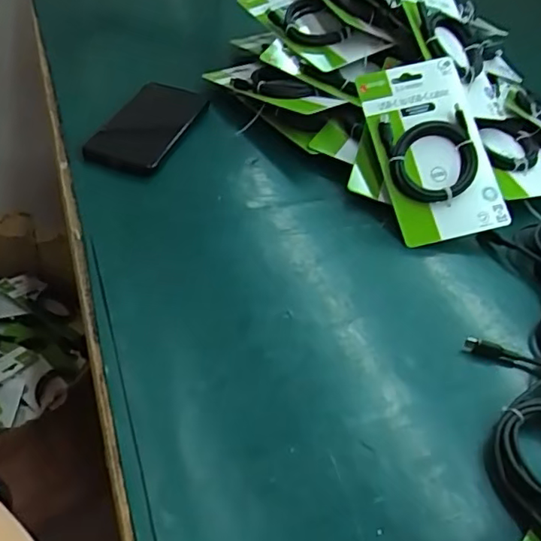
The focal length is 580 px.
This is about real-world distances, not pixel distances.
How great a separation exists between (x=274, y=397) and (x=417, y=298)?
157mm

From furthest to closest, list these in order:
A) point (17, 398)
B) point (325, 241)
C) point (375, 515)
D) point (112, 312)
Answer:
point (17, 398)
point (325, 241)
point (112, 312)
point (375, 515)

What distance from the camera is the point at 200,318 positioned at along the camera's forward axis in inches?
16.77

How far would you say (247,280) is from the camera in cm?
46.5

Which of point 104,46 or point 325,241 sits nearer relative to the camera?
point 325,241

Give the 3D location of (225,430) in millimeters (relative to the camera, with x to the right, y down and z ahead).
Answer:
(-28, 101, 366)

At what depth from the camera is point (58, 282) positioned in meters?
1.08

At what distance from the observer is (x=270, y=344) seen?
420mm

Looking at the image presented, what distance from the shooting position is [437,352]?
0.44m

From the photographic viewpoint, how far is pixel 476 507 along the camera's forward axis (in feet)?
1.15

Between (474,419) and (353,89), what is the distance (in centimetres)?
37.3

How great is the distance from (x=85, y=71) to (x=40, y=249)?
1.386ft

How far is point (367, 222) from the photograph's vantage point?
541mm

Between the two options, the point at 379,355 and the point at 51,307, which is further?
the point at 51,307

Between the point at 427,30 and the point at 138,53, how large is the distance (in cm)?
77.2

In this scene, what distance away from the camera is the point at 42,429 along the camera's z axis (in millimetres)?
787

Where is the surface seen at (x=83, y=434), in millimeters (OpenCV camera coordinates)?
(-255, 224, 792)

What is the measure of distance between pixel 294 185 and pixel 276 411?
0.833 feet

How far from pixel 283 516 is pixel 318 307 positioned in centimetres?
16.6

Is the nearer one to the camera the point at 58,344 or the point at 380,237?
the point at 380,237

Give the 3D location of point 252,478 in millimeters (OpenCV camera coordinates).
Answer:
(-11, 124, 347)

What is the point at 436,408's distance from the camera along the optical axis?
0.40m

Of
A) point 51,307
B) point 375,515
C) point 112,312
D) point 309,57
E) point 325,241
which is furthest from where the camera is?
point 51,307
